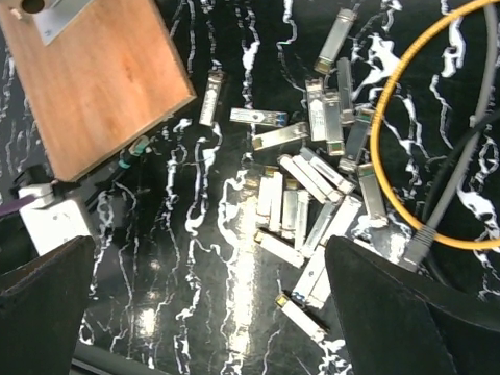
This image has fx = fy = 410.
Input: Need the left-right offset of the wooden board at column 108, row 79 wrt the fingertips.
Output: left: 11.9 cm
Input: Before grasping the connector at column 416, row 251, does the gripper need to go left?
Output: no
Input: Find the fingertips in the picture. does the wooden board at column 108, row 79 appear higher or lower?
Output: higher
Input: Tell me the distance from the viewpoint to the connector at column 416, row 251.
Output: approximately 31.9 cm
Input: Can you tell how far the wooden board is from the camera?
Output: approximately 47.7 cm
